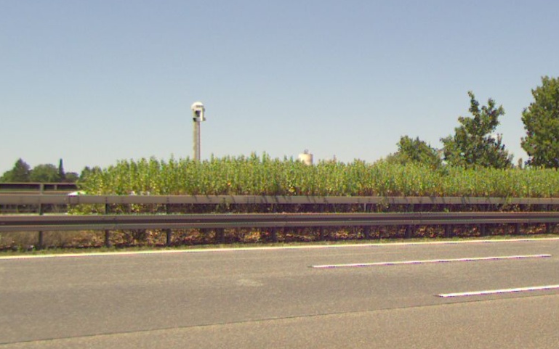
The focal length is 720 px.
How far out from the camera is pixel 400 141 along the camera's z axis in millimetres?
47420

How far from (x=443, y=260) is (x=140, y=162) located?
787 cm

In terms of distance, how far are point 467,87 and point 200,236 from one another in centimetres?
3654

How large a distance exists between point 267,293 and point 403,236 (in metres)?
9.44

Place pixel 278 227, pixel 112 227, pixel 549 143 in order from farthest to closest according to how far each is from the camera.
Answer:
pixel 549 143, pixel 278 227, pixel 112 227

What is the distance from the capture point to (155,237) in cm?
1681

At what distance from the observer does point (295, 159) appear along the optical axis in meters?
19.3

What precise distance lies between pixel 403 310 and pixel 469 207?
12.4 metres

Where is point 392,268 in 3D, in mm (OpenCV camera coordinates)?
(1899, 1515, 11792)

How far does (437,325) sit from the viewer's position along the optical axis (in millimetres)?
7321

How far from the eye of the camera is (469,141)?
5119cm

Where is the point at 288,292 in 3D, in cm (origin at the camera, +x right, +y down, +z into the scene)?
(14, 149, 947)

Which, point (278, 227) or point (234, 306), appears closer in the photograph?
point (234, 306)

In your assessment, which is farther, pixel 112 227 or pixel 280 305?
pixel 112 227

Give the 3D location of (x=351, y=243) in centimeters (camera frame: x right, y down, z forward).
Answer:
(167, 151, 1629)

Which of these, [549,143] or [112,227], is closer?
[112,227]

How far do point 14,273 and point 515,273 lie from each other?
7738 millimetres

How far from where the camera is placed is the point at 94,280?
10513 millimetres

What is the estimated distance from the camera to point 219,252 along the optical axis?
14.1m

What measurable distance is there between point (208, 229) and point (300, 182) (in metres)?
2.53

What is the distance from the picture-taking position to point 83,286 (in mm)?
9832

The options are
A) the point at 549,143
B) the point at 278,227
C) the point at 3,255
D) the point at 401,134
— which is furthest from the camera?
the point at 549,143

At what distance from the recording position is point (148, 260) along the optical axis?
12.9 metres
